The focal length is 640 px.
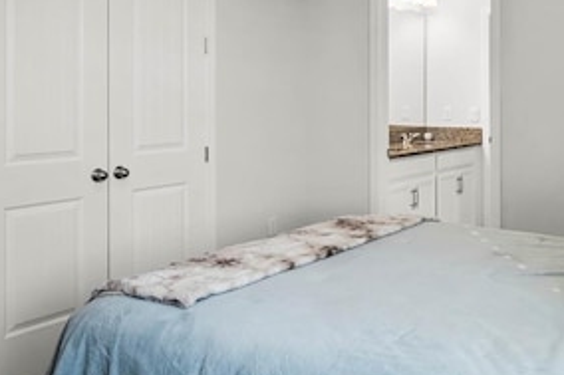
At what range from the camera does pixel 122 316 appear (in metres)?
1.84

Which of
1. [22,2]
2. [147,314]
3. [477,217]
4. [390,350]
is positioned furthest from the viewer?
[477,217]

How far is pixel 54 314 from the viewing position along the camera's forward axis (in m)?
3.16

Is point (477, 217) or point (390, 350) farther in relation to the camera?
point (477, 217)

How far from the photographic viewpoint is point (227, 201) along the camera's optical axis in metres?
3.85

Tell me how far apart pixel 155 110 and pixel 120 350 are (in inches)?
72.8

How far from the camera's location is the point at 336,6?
403cm

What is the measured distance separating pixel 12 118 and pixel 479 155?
3525 mm

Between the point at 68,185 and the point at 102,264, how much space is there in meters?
0.42

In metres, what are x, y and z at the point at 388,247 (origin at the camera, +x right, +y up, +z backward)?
(0.40, -0.22, -2.41)

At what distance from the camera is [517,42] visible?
3239 mm

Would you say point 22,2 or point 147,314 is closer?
point 147,314

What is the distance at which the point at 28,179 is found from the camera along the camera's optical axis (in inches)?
118

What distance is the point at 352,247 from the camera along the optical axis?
2386mm

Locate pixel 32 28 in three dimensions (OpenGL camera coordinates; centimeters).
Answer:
(-106, 70, -290)

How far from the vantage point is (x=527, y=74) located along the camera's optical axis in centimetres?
323

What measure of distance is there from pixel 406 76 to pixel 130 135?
311 cm

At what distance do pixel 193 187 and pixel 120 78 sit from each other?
740 mm

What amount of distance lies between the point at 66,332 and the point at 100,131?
145 centimetres

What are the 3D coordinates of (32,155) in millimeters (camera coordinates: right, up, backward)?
(-1055, 157, -2988)

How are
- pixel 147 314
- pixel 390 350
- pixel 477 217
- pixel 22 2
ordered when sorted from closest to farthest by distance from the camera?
pixel 390 350 < pixel 147 314 < pixel 22 2 < pixel 477 217

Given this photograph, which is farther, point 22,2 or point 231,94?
point 231,94

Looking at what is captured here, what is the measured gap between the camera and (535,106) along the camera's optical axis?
3.22 m
